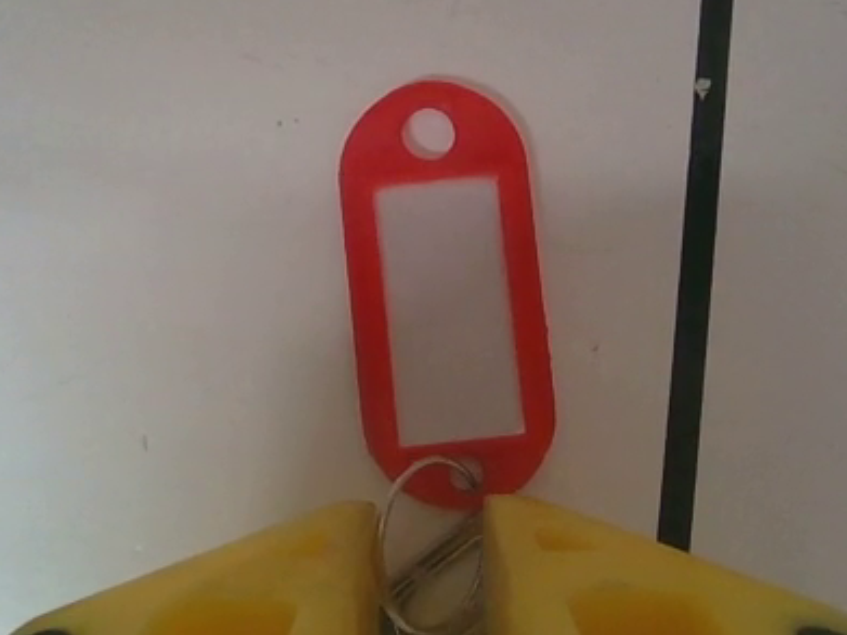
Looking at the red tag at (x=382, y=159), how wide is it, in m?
Just about 0.022 meters.
